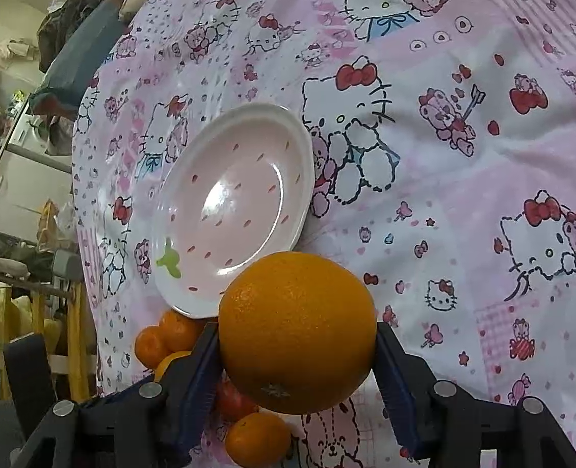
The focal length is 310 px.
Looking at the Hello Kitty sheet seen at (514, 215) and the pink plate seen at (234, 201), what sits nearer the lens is the Hello Kitty sheet.
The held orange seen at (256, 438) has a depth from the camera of 164 mm.
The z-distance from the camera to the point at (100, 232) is 401 mm.
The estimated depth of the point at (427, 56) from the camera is 193 mm.
